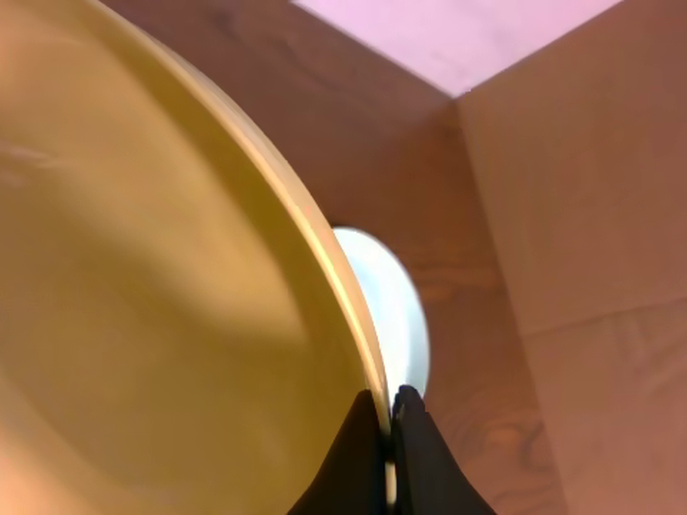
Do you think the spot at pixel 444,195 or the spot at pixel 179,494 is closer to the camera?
the spot at pixel 179,494
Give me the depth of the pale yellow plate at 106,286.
about 125 mm
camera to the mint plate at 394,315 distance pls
about 464 mm
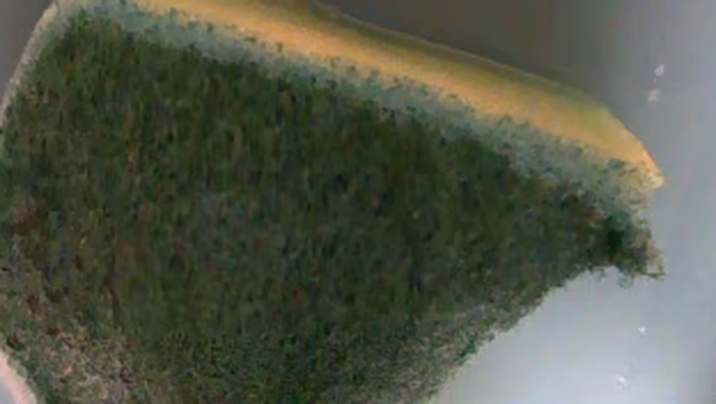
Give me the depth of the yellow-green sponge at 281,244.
about 85 mm
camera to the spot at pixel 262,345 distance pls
about 86 mm
